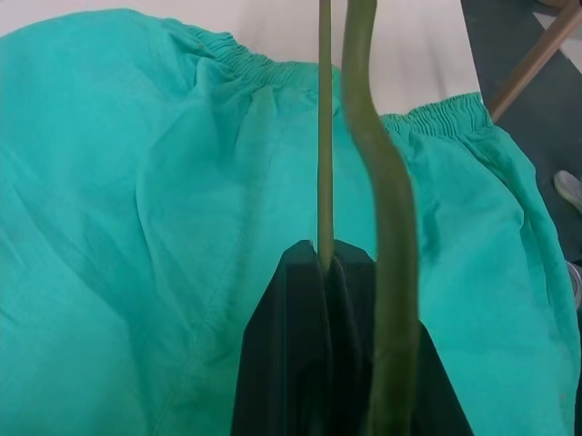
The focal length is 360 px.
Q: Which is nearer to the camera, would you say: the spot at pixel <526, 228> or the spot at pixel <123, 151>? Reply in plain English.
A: The spot at pixel <123, 151> is closer to the camera.
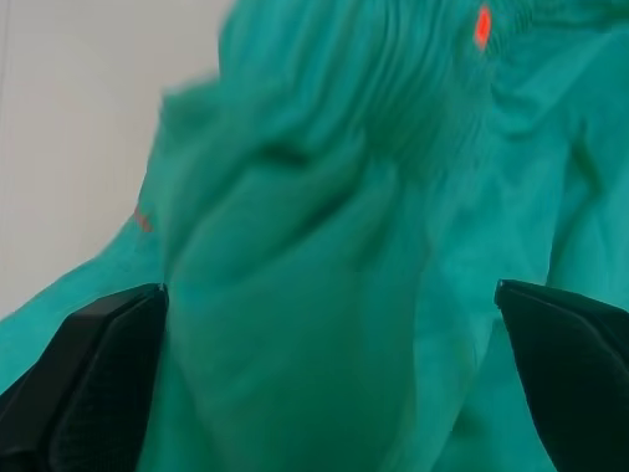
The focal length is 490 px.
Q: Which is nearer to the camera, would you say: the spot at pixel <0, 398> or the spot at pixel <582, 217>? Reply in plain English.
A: The spot at pixel <0, 398> is closer to the camera.
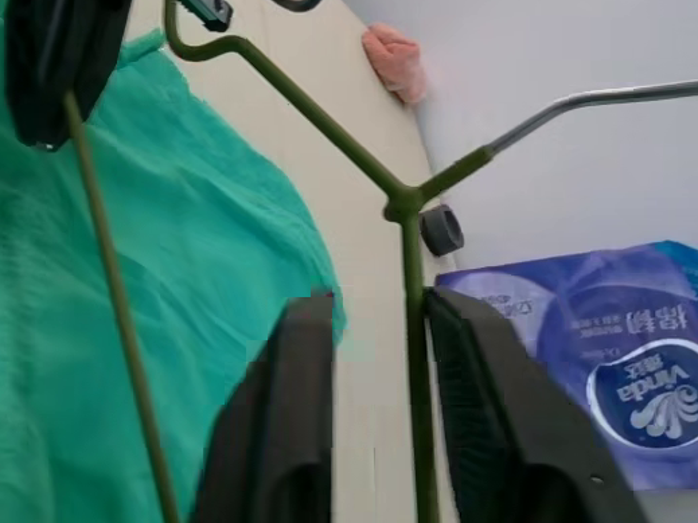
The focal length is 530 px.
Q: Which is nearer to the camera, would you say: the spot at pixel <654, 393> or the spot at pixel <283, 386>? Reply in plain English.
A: The spot at pixel <283, 386> is closer to the camera.
